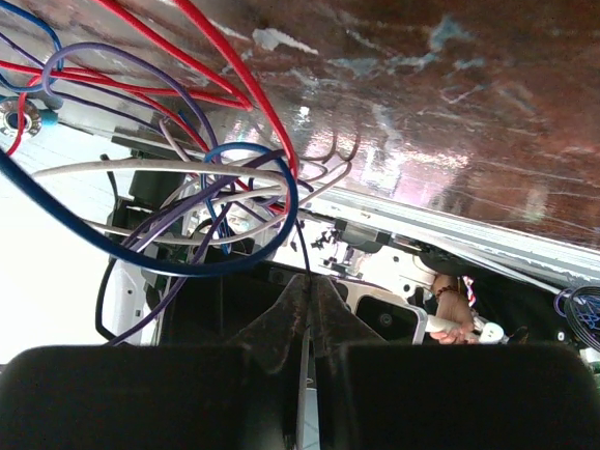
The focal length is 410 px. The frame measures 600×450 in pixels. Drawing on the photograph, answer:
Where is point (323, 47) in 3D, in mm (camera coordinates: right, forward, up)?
(4, 72, 31)

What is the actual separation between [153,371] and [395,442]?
0.76 inches

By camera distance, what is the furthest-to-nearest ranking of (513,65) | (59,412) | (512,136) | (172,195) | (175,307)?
1. (172,195)
2. (175,307)
3. (512,136)
4. (513,65)
5. (59,412)

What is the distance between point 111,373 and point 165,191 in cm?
51.2

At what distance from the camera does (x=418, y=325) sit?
246 mm

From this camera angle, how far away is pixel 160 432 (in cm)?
3.0

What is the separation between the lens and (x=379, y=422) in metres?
0.029

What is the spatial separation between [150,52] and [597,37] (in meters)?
0.117

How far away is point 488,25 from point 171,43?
0.255 feet

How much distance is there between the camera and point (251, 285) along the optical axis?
0.733 ft

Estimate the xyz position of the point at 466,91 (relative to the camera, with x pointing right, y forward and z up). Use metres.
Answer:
(0.028, 0.069, 0.023)

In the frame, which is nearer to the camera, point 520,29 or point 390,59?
point 520,29

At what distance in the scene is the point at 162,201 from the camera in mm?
519

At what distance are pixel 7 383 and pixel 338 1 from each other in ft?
0.184

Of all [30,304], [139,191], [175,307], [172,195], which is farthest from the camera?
[30,304]

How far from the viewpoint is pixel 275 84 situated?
10.4 centimetres

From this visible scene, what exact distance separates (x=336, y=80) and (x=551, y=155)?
4.8 centimetres

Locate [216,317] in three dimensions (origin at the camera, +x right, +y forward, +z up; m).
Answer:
(-0.041, 0.201, -0.046)

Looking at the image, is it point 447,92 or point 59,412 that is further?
point 447,92

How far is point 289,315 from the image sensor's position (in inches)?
3.93

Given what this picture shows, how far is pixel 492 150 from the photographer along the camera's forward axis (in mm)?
95

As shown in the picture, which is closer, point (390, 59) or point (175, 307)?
point (390, 59)

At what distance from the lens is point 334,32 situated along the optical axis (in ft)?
0.211
